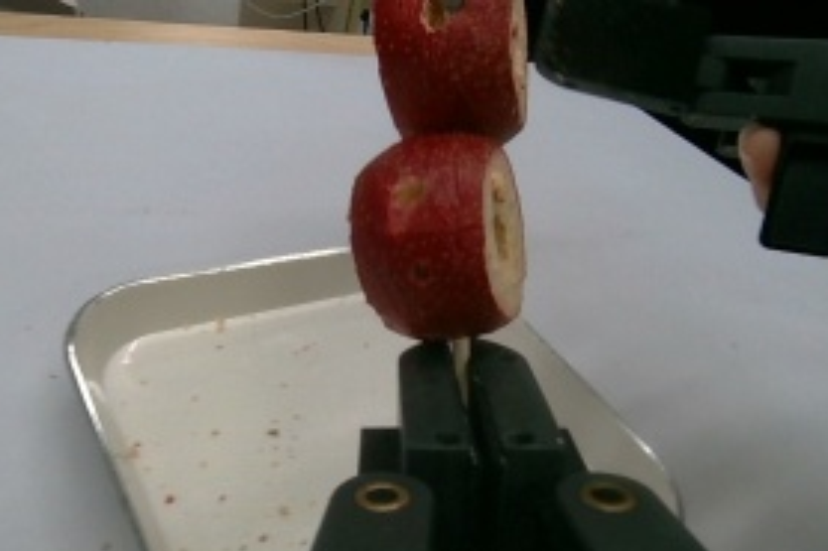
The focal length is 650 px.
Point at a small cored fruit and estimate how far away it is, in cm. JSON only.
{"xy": [436, 209], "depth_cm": 8.7}
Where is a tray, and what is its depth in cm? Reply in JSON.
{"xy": [233, 358], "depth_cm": 21.3}
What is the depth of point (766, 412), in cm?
26.9
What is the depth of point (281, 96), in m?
0.377
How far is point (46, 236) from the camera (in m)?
0.238
